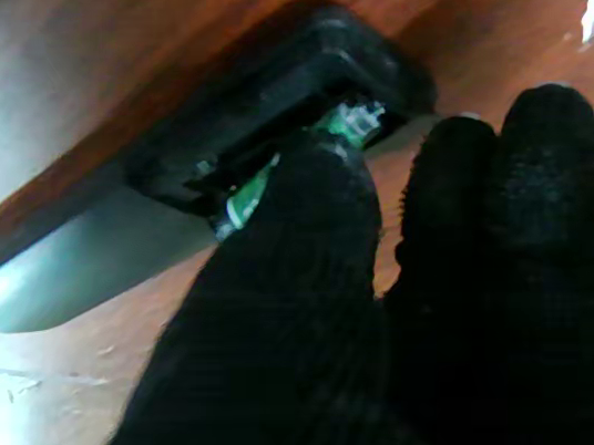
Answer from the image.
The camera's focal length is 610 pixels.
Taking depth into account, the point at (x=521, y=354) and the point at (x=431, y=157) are 42 mm apart.
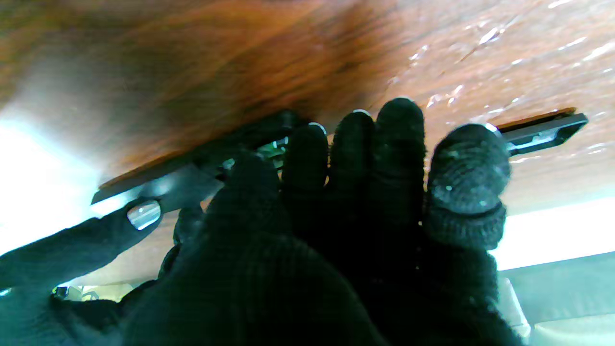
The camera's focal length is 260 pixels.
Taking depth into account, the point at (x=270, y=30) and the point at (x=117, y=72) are 54 mm apart.
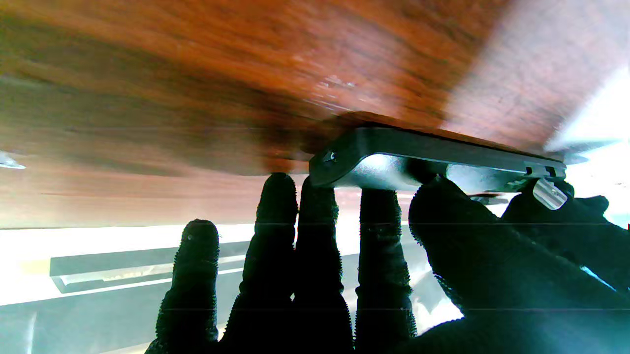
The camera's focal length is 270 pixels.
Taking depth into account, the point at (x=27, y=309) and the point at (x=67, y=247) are 82 mm apart.
